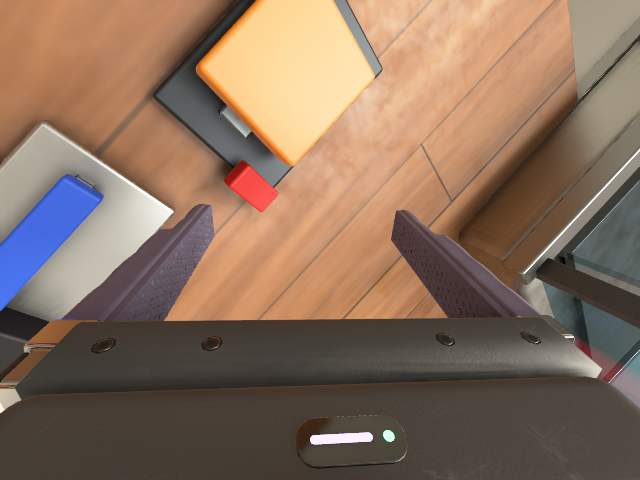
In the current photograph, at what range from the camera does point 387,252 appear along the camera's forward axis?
0.467m

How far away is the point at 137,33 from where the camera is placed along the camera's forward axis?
0.240 m

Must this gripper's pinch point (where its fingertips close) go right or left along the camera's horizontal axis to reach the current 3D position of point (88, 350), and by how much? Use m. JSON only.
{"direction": "left", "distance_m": 0.042}

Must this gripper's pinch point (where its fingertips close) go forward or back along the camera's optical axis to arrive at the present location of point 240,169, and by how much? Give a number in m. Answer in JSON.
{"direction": "forward", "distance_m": 0.076}

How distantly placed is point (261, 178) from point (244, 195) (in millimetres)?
25

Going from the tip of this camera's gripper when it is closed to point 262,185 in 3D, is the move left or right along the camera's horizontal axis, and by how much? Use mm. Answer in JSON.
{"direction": "left", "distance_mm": 50}

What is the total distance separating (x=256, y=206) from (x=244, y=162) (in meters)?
0.050

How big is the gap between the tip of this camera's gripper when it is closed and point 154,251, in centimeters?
10.2

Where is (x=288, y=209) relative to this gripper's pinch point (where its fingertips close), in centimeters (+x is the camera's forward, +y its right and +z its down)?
(15.5, -2.9, -2.6)

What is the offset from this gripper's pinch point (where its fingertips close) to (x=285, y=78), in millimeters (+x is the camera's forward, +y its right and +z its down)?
(35, -19, -123)

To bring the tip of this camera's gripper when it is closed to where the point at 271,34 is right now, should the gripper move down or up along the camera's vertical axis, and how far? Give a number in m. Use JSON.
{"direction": "up", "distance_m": 0.148}

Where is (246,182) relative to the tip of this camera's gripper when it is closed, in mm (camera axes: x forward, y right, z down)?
(82, -63, -45)

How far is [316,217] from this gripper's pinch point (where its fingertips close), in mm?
178

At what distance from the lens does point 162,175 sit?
0.289 meters

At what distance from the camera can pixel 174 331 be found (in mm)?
72

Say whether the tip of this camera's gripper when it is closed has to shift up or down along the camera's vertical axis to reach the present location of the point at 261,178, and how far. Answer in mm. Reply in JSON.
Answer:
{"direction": "up", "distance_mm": 51}

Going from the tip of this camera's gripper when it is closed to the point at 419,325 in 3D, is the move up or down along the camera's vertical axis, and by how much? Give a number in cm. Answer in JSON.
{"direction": "down", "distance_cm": 3.6}

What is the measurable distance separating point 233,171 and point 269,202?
0.053 meters

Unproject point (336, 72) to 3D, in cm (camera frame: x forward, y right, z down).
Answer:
(25.8, 1.5, -14.9)

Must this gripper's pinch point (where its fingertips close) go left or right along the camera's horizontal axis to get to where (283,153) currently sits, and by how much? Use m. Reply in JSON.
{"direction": "left", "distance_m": 0.024}
